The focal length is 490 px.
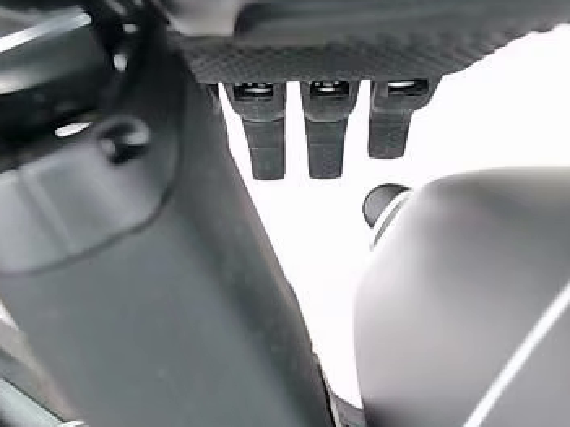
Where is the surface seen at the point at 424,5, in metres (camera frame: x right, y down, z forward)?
(0.017, -0.026, 0.062)

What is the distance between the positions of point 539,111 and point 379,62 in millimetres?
488

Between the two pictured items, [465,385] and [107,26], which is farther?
[465,385]

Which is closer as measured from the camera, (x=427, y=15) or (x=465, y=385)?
(x=427, y=15)

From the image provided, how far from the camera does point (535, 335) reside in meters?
0.09

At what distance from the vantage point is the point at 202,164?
2.60 inches

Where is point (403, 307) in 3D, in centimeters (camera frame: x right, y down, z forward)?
(2.6, 2.1, 11.0)

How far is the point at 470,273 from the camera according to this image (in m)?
0.10

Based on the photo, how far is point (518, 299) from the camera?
9.1 cm

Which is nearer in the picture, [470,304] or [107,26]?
[107,26]

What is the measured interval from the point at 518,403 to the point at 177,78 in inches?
2.88

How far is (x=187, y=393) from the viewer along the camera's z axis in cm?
7.1

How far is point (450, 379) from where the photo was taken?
0.09 m

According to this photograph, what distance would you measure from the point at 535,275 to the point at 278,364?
0.170ft

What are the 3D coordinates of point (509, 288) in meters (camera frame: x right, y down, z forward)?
(0.043, 0.014, 0.095)

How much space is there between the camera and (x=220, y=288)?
0.225 ft

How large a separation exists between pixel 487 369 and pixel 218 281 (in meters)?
0.05

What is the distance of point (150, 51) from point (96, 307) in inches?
1.34

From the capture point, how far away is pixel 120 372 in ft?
0.22

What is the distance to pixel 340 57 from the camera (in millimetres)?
80
